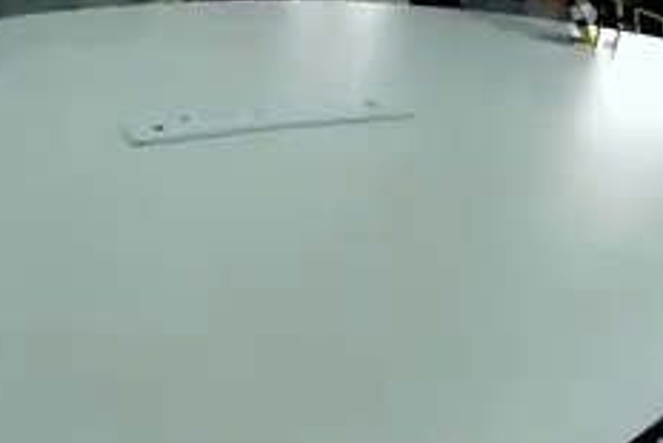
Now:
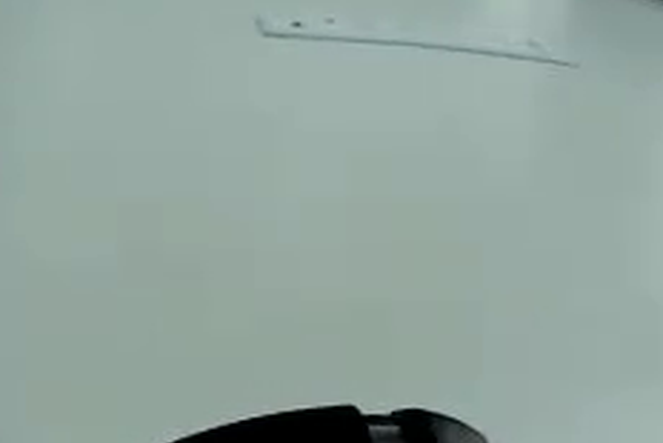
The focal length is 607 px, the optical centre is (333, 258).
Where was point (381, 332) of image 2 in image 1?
[296, 407]
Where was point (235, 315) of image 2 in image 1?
[181, 418]
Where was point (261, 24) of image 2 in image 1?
[125, 128]
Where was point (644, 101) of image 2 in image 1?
[479, 136]
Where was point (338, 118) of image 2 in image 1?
[215, 218]
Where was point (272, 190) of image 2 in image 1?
[179, 301]
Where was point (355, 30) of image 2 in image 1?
[210, 119]
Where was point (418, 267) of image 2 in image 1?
[312, 346]
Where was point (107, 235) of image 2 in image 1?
[56, 369]
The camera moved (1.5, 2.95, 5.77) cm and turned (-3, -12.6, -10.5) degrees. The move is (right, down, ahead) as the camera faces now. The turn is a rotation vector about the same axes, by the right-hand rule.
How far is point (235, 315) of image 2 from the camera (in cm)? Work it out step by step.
In image 1: (181, 418)
Lens distortion: too large to triangulate
Depth ≈ 21.8 cm
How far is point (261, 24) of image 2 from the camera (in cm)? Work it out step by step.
In image 1: (125, 128)
Lens distortion: too large to triangulate
Depth ≈ 48.0 cm
